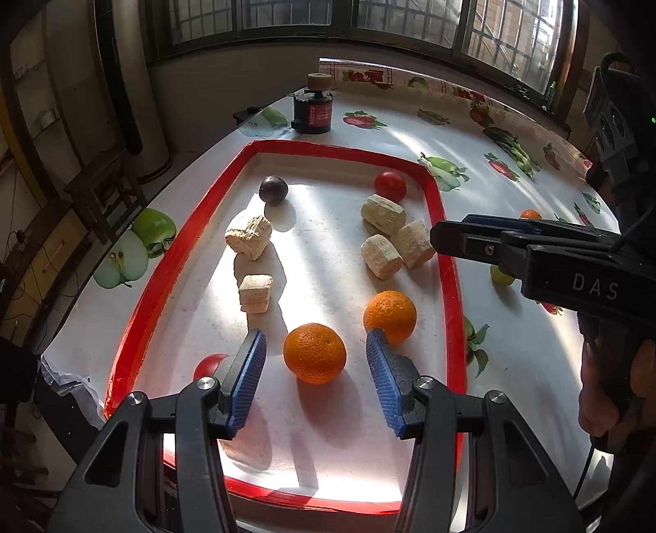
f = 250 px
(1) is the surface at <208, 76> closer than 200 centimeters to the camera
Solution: yep
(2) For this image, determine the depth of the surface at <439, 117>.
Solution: The camera is 45.1 centimeters from the surface at <439, 117>.
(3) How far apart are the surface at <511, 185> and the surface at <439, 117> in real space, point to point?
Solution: Looks like 26.1 centimeters.
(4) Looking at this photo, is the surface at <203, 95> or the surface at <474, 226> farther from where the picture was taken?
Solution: The surface at <203, 95>, I'd say.
